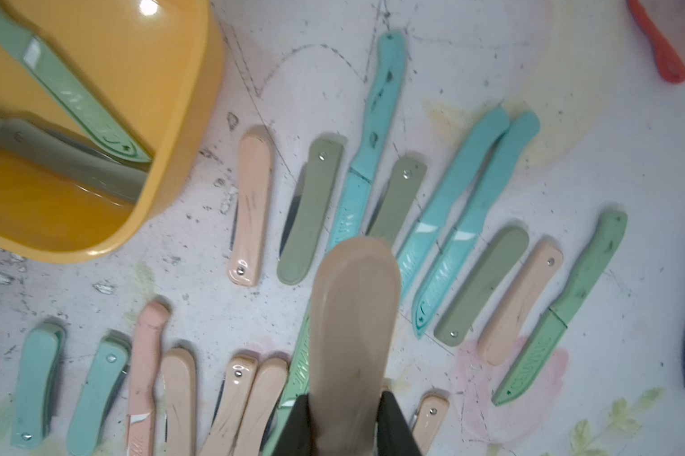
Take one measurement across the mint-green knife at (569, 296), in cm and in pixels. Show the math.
Real size: about 16.5 cm
Edge pixels: (506, 402), (621, 211)
Size in pixels = sqrt((621 - 506)^2 + (402 - 211)^2) = 223 px
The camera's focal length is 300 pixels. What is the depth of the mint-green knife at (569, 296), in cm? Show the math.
Distance from the camera = focal length * real size / size in pixels = 300 * 16.5 / 223 = 22.2 cm
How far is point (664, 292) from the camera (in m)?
0.249
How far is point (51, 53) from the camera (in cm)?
18.1
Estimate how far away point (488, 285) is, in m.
0.227
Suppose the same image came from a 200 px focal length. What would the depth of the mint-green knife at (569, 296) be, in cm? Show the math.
Distance from the camera = focal length * real size / size in pixels = 200 * 16.5 / 223 = 14.8 cm
